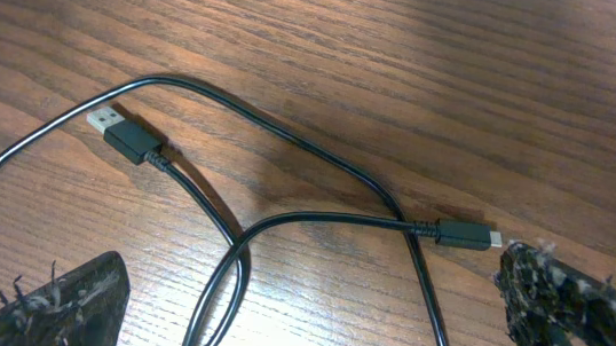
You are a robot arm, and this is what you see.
What distance is the wood grain from the camera at? Answer in cm. Use a full sentence. Answer: The distance from the camera to the wood grain is 17.1 centimeters.
You're trying to reach the wood grain. Move left or right? Use a full sentence. Answer: To bring the tool in line with the wood grain, nudge it right.
